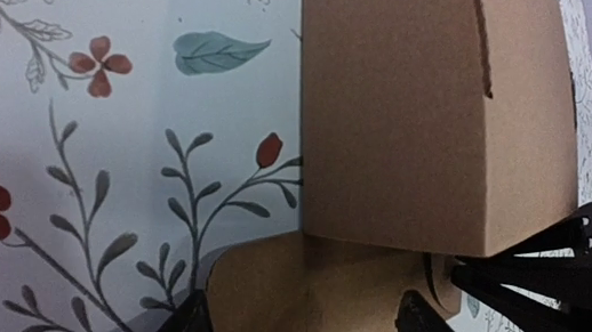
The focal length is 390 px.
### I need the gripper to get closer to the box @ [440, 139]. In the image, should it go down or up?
Up.

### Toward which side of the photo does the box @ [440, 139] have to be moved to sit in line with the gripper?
Left.

